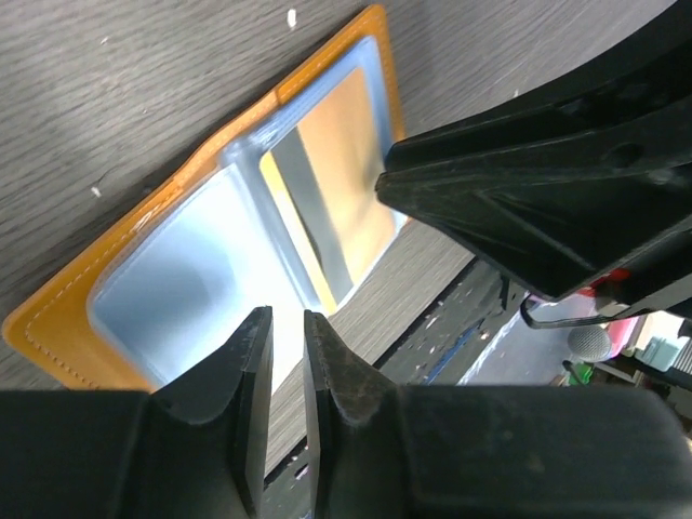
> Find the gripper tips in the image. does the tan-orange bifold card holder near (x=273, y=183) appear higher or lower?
higher
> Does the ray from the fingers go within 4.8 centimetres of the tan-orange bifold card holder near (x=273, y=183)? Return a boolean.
true
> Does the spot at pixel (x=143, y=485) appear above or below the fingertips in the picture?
below
